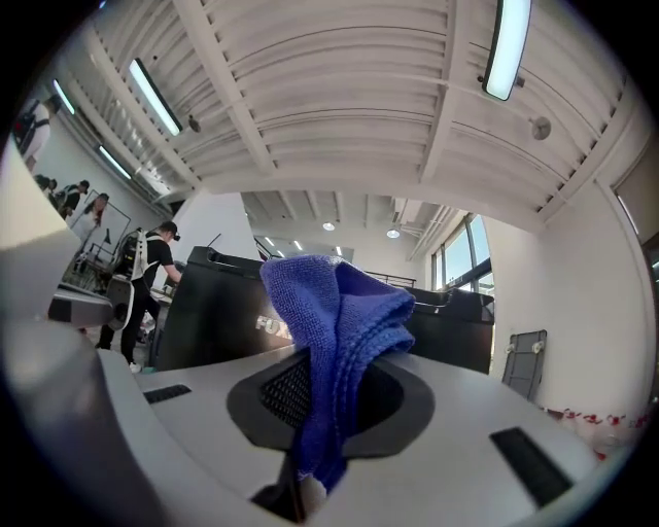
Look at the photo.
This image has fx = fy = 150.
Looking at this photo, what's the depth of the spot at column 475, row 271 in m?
3.18 meters
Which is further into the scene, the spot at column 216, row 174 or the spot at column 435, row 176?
the spot at column 216, row 174
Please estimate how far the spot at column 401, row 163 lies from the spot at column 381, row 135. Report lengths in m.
0.39 meters
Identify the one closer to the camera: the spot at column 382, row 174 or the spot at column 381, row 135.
the spot at column 381, row 135
